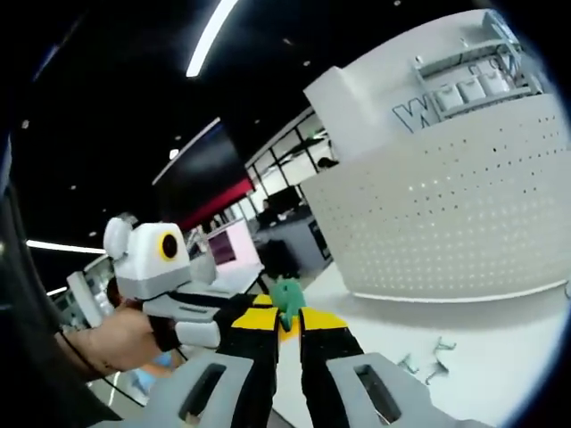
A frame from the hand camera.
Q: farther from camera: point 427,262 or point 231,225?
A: Point 231,225
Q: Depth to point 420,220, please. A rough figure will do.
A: About 29 cm
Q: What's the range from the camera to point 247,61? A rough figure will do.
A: About 162 cm
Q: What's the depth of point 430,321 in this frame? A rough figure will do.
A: About 28 cm
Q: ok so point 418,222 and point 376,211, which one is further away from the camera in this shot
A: Point 376,211
